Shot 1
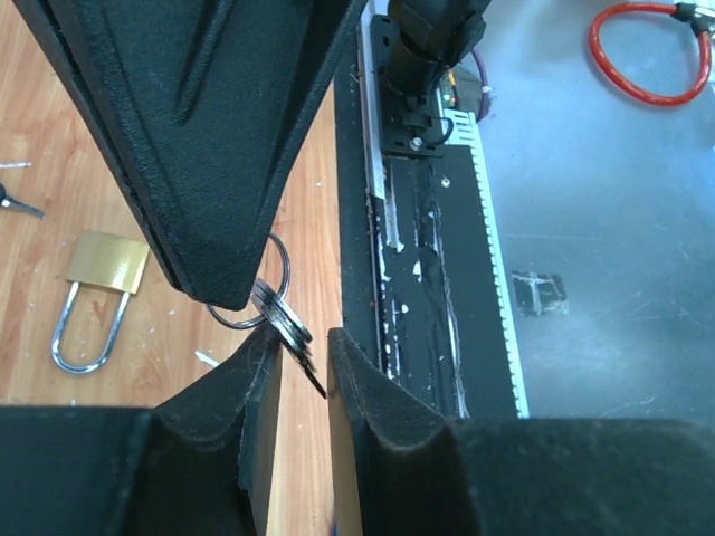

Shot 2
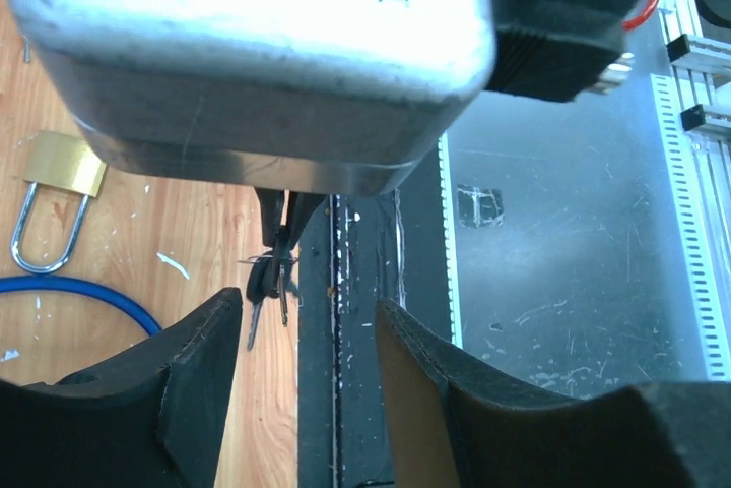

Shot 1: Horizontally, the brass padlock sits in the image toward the left.
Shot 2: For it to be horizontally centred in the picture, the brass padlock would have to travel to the right.
